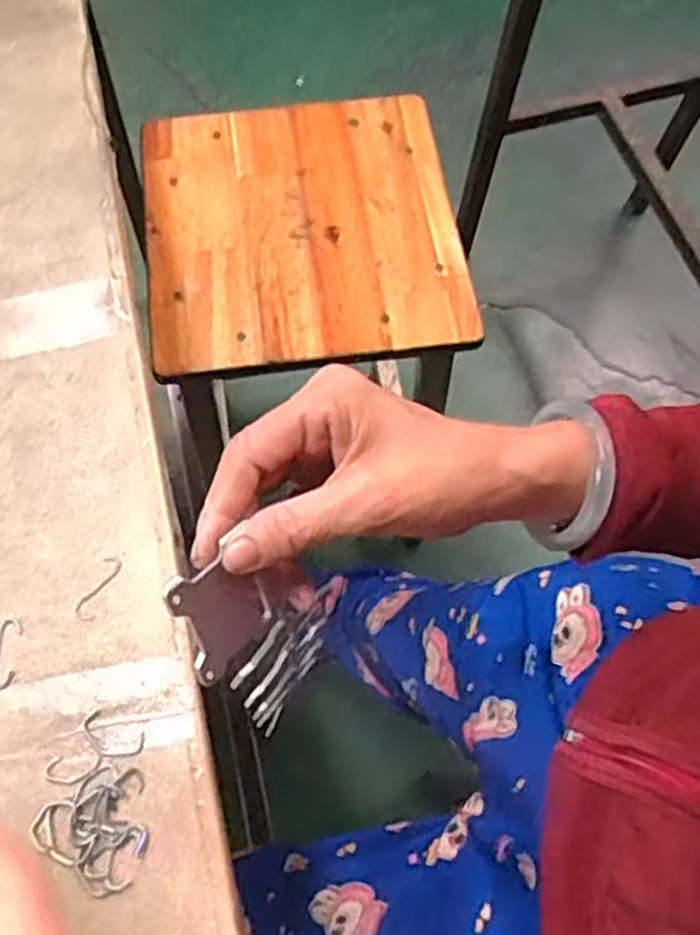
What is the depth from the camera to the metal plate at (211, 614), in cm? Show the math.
Edges: (176, 579), (222, 680)
True size parallel to the image plane ≈ 4.1 cm
Size in the image = √((222 − 176)² + (680 − 579)²) = 111 px
Focal length ≈ 810 px
Depth = focal length × true size / size in the image = 810 × 4.1 / 111 = 29.9 cm
